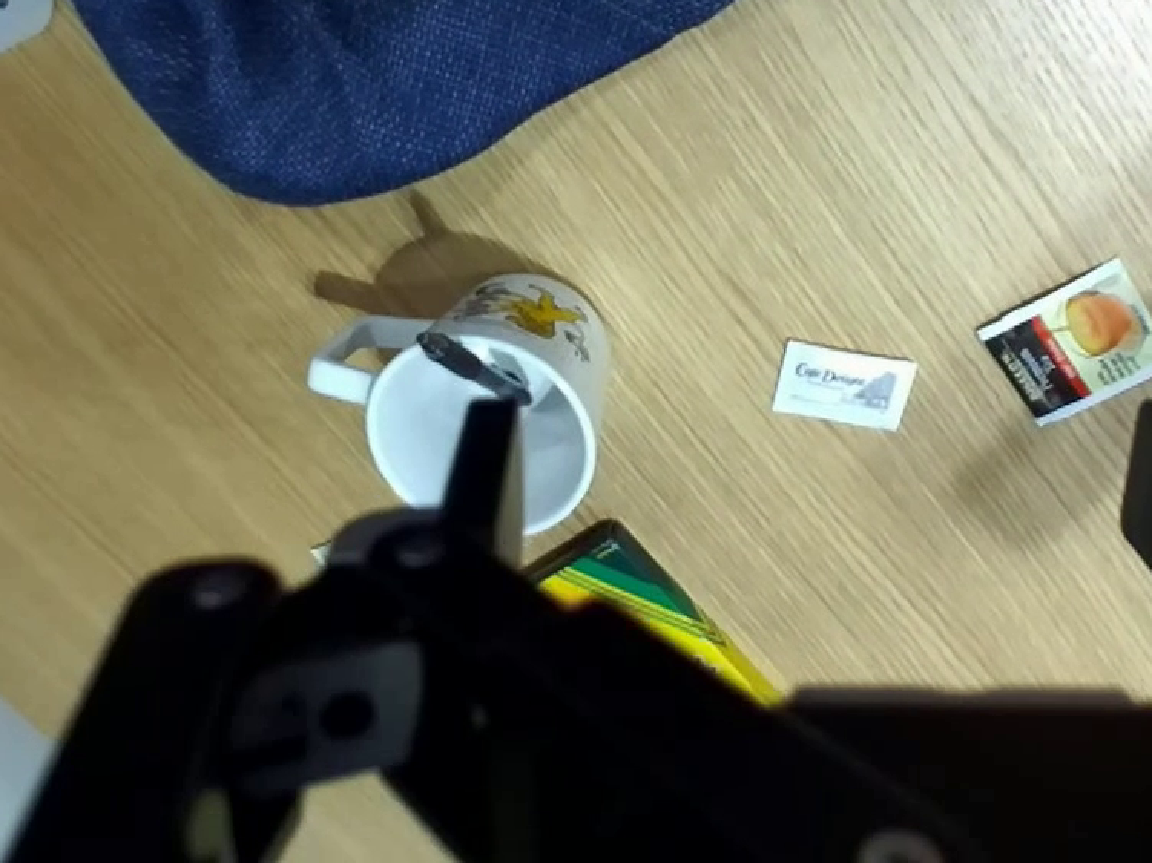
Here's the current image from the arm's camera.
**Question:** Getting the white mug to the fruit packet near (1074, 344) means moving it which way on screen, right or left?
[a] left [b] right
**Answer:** [b]

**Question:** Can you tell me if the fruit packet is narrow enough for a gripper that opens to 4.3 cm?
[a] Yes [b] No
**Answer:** [b]

